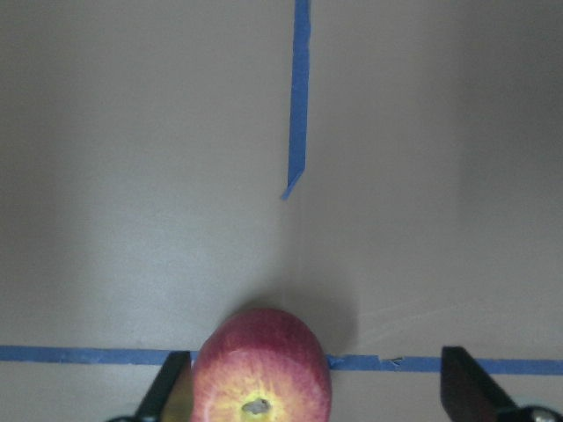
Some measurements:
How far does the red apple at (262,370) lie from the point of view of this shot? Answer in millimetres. about 194 millimetres
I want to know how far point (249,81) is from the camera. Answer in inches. about 9.2 inches
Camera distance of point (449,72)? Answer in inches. about 9.2 inches
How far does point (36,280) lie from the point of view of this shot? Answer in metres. about 0.245 metres
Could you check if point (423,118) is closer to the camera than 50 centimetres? yes
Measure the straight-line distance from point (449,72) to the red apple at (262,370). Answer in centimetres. about 19.1 centimetres
